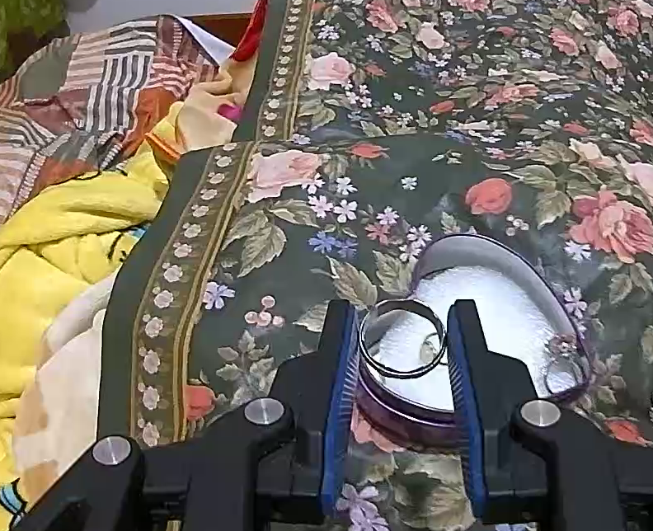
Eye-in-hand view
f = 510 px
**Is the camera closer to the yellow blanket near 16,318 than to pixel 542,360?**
No.

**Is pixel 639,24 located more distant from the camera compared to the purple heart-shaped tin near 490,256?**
Yes.

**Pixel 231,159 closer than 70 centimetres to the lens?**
Yes.

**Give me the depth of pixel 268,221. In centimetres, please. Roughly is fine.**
28

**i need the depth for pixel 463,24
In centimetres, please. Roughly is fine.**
60

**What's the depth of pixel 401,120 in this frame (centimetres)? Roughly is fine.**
48

